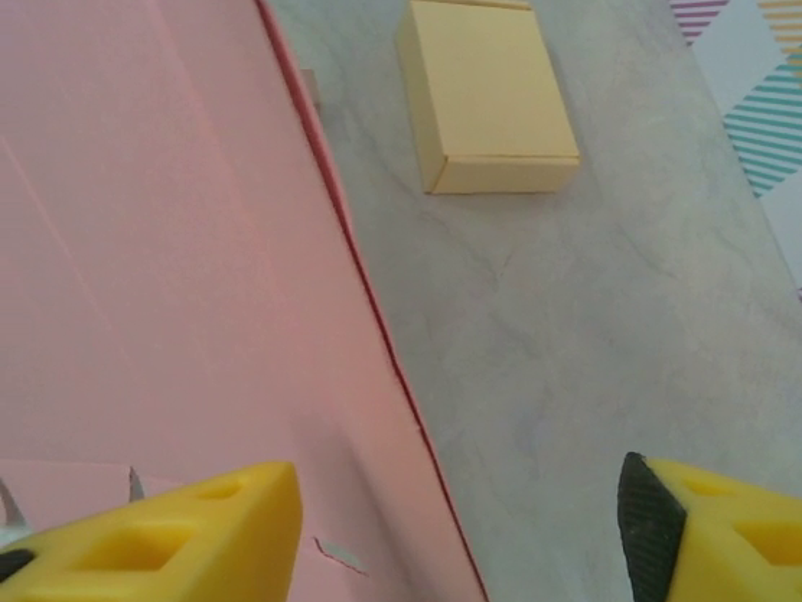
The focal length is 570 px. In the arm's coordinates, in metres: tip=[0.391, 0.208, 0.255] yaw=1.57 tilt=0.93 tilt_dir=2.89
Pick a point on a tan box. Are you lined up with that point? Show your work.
Tan box: at (488, 117)
Spot straight below the gripper: (320, 527)
Error right in the image ≈ 0.087 m
Error up in the image ≈ 0.261 m
Image right, in the arm's axes = (cos(yaw), sin(yaw)) = (cos(1.57), sin(1.57)) = (0.001, 1.000)
Image up, in the arm's axes = (-sin(yaw), cos(yaw)) = (-1.000, 0.001)
Move = error right · image right + error up · image up = 0.087 · (0.001, 1.000) + 0.261 · (-1.000, 0.001) = (-0.261, 0.087) m
New position = tip + move = (0.391, 0.208) + (-0.261, 0.087) = (0.130, 0.295) m
Distance to move = √((-0.261)² + 0.087²) = 0.275 m
Lined up (within 0.02 m)? 0.275 ≥ 0.02, so no
